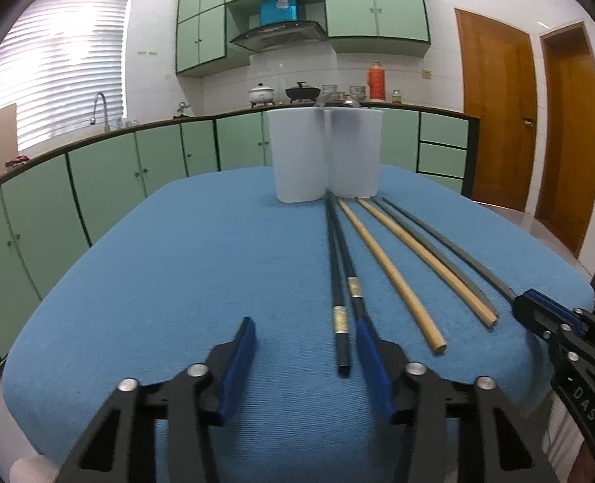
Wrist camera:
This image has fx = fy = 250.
Q1. what is distance of the spot at pixel column 345, row 456 to the camera
[meters]
A1. 0.06 m

Q2. Tell me how far into the scene the spot at pixel column 193, row 150 sits, measured from the camera. [meters]
A2. 1.77 m

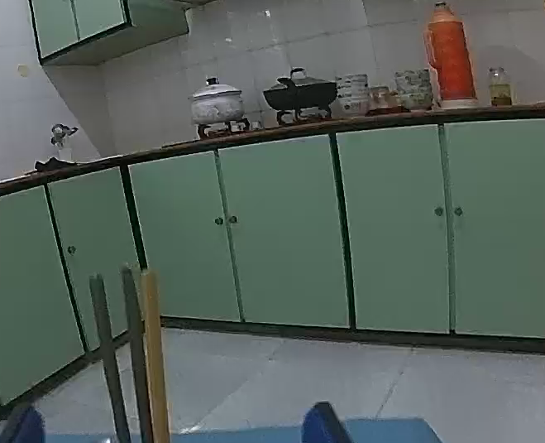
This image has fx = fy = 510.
Q3. what is distance of the spot at pixel column 244, row 233 to the camera
[meters]
A3. 1.92 m

Q4. Tell me how far into the scene the spot at pixel column 491, row 419 sits, measured from the camera. [meters]
A4. 1.21 m

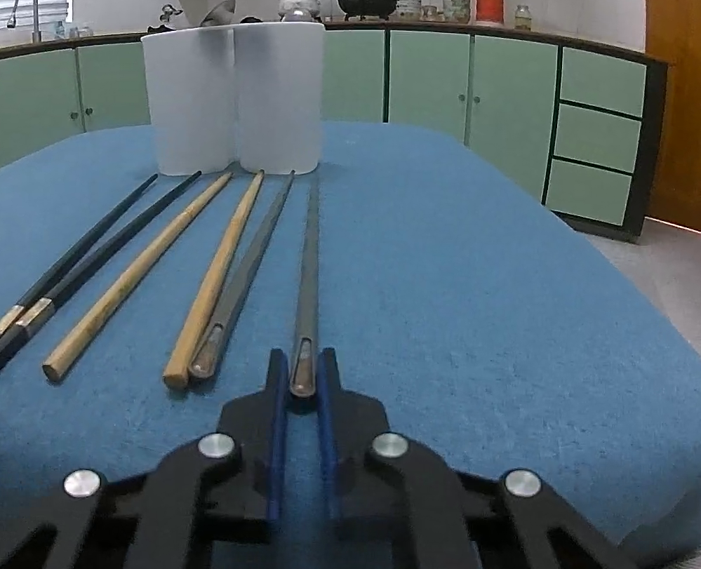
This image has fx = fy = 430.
Q5. what is distance of the spot at pixel column 559, row 241 to the camera
[meters]
A5. 0.23 m

Q6. Tell me how far into the scene the spot at pixel column 556, row 55 sits, measured from the camera. [meters]
A6. 1.36 m

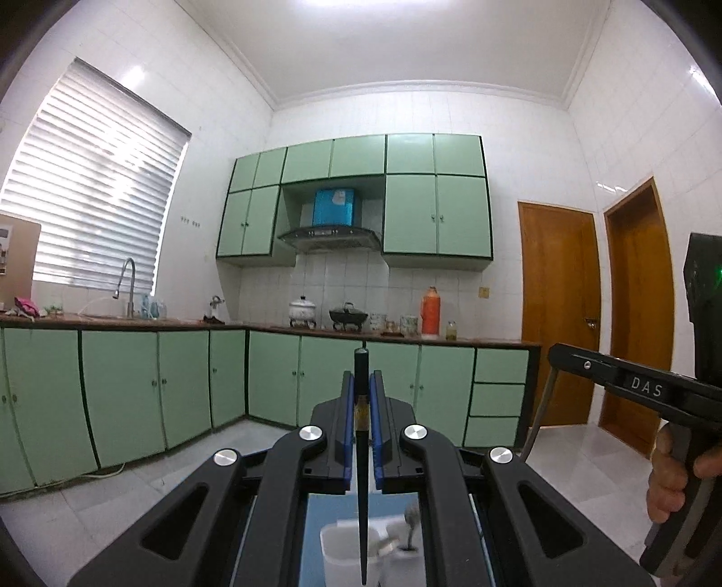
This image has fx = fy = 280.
Q7. what is distance of the spot at pixel column 564, row 437 to the camera
[meters]
A7. 1.64 m

Q8. Tell me how far into the scene the spot at pixel column 156, row 131 sits, measured from the camera. [meters]
A8. 1.34 m

